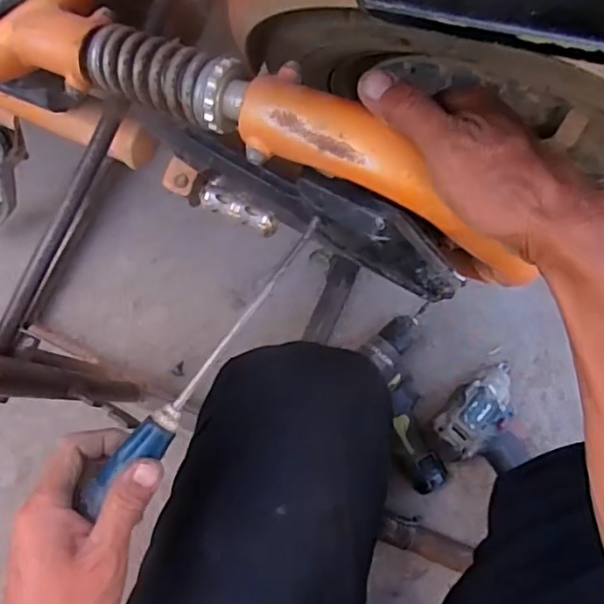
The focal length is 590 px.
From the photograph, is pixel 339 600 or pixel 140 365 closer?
pixel 339 600

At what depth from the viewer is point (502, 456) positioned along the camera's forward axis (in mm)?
669

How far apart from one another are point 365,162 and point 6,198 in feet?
1.764

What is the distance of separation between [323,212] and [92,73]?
17.3cm

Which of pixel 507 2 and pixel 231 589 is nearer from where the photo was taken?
pixel 507 2

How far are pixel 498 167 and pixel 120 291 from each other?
0.571 metres

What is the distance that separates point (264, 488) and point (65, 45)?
34.1cm

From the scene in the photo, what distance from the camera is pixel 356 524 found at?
0.463m

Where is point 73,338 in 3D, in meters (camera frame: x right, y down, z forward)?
(-0.283, 0.045, 0.732)

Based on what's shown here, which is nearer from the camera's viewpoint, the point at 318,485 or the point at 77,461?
the point at 77,461

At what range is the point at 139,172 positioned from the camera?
0.744 meters

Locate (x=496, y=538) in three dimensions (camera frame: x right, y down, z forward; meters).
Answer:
(0.166, 0.201, 0.503)

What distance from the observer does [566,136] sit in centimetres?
37.0

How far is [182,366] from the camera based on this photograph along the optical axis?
0.745m

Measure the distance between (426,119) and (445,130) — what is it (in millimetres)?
12

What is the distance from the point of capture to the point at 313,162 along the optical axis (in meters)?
0.331

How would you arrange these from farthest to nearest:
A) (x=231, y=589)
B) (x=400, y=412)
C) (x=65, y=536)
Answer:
1. (x=400, y=412)
2. (x=231, y=589)
3. (x=65, y=536)

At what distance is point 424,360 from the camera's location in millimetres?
746

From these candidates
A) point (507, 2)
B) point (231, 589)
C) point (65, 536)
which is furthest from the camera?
point (231, 589)

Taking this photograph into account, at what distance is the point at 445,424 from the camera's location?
2.172 feet

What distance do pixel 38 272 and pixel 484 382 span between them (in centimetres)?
49.8

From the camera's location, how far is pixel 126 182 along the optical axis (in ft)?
2.448

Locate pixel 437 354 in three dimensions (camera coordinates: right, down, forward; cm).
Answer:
(17.1, 6.7, 74.7)
